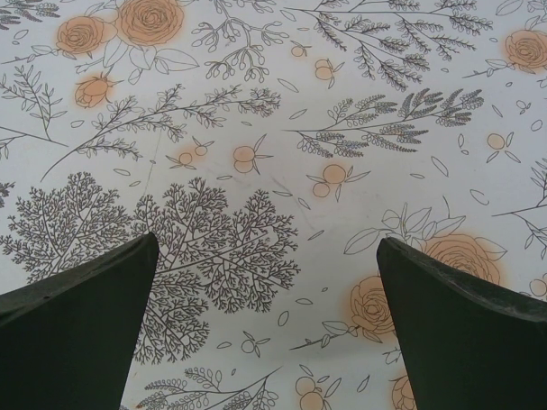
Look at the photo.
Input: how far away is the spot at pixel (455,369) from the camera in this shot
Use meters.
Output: 0.088 m, roughly.
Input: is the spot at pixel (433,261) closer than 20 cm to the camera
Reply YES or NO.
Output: YES
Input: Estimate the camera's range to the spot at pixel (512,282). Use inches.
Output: It's 6.7 in away.
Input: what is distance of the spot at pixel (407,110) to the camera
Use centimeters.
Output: It's roughly 19.2 cm from the lens.
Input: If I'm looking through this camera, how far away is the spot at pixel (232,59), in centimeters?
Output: I'd say 19.9 cm.
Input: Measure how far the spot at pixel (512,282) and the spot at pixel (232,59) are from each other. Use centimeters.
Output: It comes to 18.5 cm.
